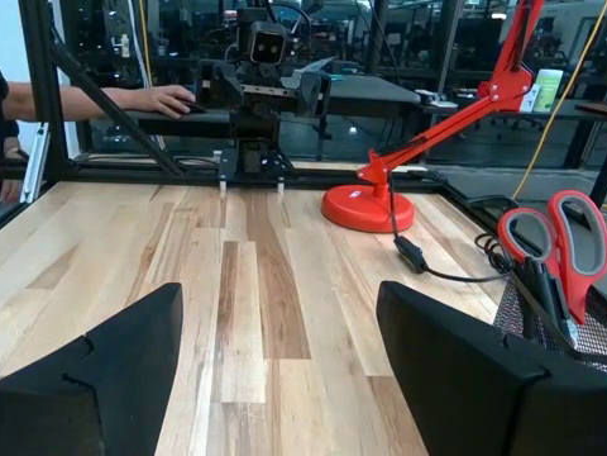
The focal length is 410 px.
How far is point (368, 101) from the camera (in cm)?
101.3
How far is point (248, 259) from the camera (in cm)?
53.0
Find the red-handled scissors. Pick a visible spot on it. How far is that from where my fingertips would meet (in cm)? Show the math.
Where the fingertips would meet: pixel (288, 299), depth ~ 10.9 cm
Red-handled scissors: pixel (559, 247), depth ~ 31.3 cm
Ahead = object depth - fingertip depth = 31.3 - 10.9 = 20.4 cm
Right of the fingertips ~ 23.0 cm
Down from the fingertips ~ -0.4 cm
Distance = sqrt(ahead**2 + right**2 + down**2) = sqrt(20.4**2 + 23.0**2 + (-0.4)**2) = 30.7 cm
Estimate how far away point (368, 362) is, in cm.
37.1
